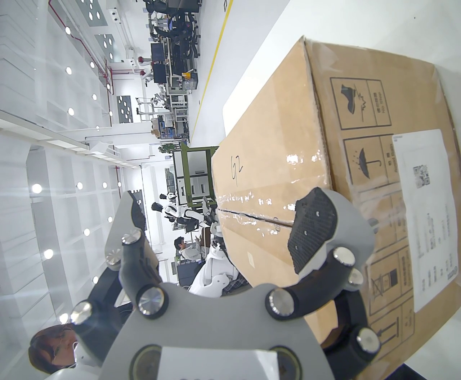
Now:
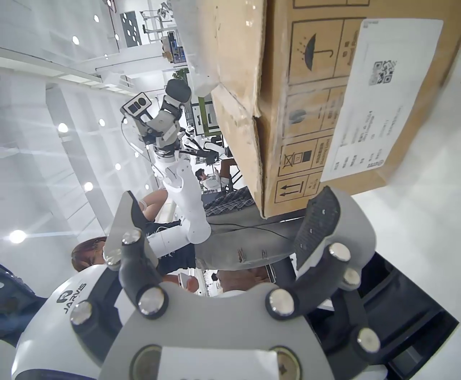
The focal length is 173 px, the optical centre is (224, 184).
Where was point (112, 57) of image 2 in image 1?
[103, 130]
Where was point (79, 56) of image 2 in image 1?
[71, 125]
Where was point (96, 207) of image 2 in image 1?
[51, 280]
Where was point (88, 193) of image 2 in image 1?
[45, 261]
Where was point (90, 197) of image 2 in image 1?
[47, 267]
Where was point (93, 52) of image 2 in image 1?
[86, 123]
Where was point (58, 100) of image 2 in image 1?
[39, 161]
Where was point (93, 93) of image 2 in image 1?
[77, 158]
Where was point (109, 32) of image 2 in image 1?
[104, 109]
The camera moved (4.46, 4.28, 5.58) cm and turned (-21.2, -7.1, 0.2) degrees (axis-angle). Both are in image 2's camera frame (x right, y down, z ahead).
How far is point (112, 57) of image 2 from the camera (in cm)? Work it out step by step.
Match in image 1: (103, 130)
Lens distortion: too large to triangulate
Depth ~ 473.7 cm
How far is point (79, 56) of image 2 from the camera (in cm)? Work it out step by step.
Match in image 1: (71, 125)
Lens distortion: too large to triangulate
Depth ~ 413.8 cm
